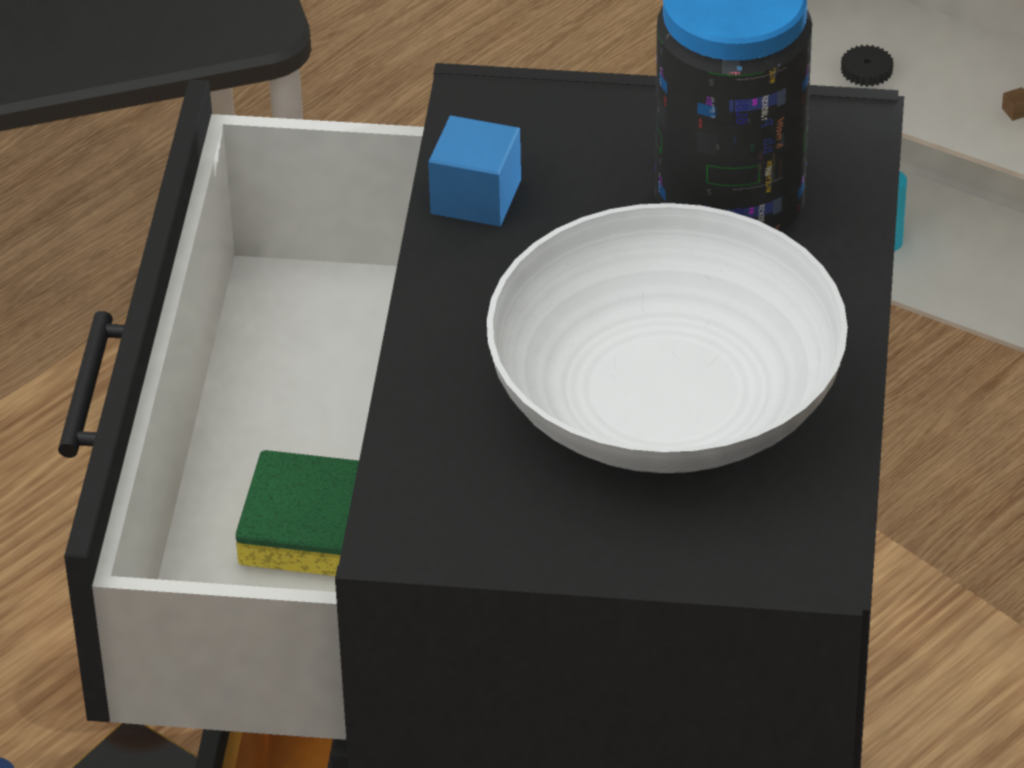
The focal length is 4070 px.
Q1. 8 centimetres of clearance, enough for the bowl at x=666, y=336?
A1. no

Q2. What's the distance to the bowl at x=666, y=336 from the camera position?
A2. 214 centimetres

